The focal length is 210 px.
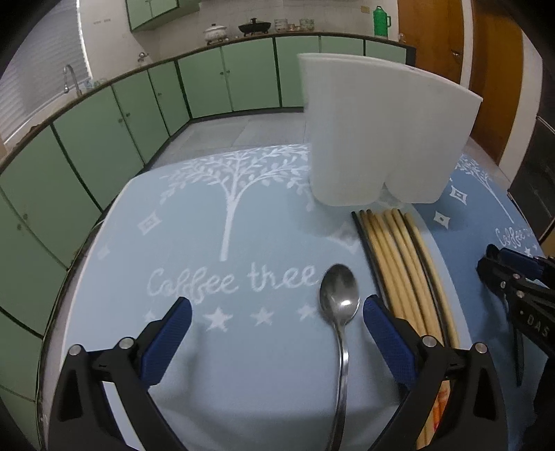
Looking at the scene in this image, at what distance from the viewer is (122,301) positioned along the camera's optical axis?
0.441ft

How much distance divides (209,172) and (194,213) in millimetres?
64

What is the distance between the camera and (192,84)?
1.527 metres

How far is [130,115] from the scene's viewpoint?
1.032 m

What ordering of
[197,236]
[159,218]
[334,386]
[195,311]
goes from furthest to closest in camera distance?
[159,218] > [197,236] > [195,311] > [334,386]

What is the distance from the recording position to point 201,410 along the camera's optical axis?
8.7 centimetres

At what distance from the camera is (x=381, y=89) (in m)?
0.093

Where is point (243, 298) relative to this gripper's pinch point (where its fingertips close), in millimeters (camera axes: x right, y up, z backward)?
(-22, -6, -2)

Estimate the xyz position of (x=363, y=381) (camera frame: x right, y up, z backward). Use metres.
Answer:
(0.048, -0.082, -0.092)

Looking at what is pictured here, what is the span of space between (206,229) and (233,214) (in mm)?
27

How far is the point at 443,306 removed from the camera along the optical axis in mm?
108

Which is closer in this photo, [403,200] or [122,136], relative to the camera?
[403,200]

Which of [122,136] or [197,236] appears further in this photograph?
[122,136]

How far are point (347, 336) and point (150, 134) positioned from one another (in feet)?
5.826

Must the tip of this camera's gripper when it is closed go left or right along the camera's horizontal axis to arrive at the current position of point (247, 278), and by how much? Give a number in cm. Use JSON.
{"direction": "left", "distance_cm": 2.0}

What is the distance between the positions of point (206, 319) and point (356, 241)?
4.69 inches

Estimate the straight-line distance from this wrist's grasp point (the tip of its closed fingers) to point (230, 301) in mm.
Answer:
32

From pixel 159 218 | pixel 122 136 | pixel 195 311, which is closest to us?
pixel 195 311

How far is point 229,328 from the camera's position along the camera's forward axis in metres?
0.121

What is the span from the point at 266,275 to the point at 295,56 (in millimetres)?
1886

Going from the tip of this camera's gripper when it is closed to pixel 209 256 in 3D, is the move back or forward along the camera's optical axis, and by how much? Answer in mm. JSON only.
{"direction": "forward", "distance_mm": 26}

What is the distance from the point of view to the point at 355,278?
134 mm

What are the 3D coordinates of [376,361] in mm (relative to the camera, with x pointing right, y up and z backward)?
(58, -73, -98)

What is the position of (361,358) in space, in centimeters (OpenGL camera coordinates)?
(4.8, -7.0, -10.1)

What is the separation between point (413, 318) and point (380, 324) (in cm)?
4.2

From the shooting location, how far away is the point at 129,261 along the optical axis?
0.523ft
